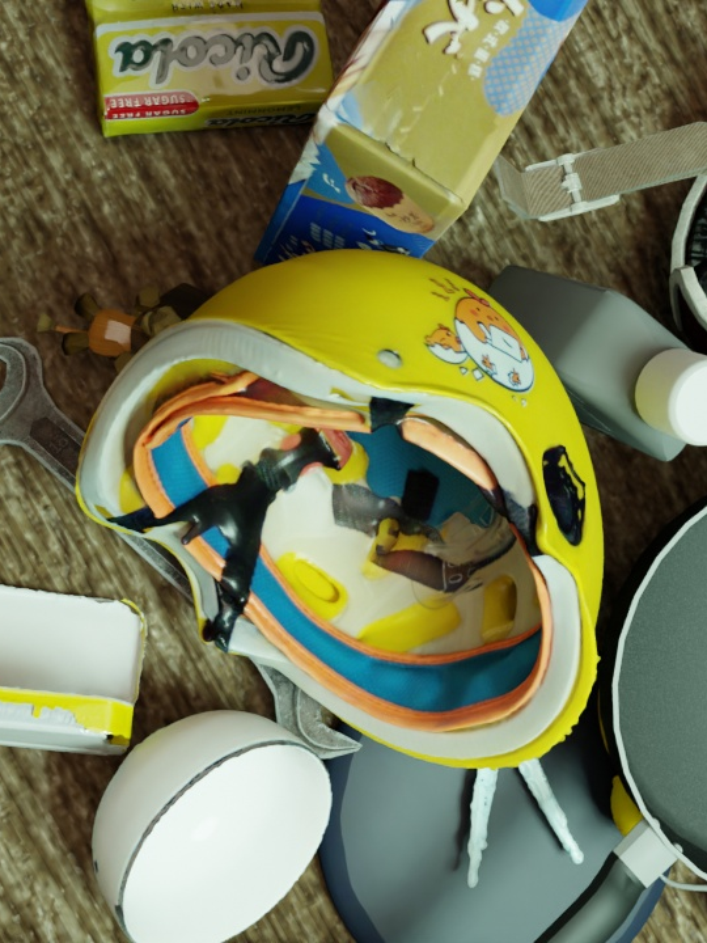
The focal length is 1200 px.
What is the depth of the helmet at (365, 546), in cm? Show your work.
Endpoints: (80, 503), (601, 503)
Actual size ≈ 23.1 cm
Size in pixels = 601 - 80 = 521 px
Distance = focal length × actual size / size in pixels = 1200 × 23.1 / 521 = 53.2 cm
